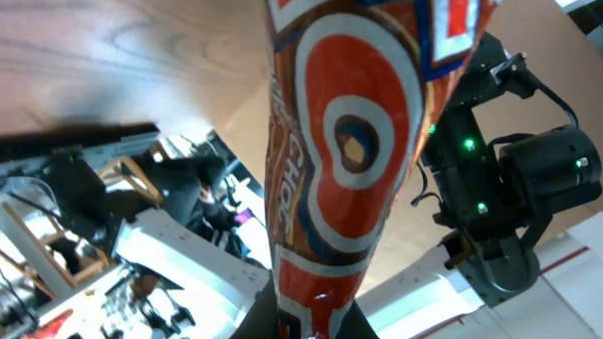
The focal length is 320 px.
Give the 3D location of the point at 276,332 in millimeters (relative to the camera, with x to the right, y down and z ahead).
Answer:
(-5, 34, 67)

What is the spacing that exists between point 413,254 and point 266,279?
1.362 ft

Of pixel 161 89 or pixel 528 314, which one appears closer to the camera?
pixel 161 89

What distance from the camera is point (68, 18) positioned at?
0.296m

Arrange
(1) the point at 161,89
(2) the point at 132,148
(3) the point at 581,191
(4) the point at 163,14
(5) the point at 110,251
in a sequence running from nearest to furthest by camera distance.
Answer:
1. (3) the point at 581,191
2. (4) the point at 163,14
3. (5) the point at 110,251
4. (1) the point at 161,89
5. (2) the point at 132,148

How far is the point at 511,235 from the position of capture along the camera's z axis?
293mm

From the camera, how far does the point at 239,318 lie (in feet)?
1.287

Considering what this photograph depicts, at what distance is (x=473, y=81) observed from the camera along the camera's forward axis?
285 mm

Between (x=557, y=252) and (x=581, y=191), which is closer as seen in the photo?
(x=581, y=191)

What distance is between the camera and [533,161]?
0.286m

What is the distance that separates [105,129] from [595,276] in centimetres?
349.4

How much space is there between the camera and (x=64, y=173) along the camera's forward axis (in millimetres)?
423

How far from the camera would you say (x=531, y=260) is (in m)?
0.292

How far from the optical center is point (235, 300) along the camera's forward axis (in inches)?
15.39

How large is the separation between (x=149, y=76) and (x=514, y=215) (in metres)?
0.488

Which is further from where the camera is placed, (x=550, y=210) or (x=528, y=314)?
(x=528, y=314)

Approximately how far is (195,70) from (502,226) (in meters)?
0.502

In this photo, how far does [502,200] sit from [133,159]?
59.4cm

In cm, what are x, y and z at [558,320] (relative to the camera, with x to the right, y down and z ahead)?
(212.3, 124.8, 263.7)

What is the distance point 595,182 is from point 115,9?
0.481m

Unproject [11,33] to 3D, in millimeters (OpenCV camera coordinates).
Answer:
(-245, -115, 270)

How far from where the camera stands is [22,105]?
341 millimetres

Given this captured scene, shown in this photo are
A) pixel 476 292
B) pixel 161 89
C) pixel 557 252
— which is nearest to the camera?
pixel 476 292
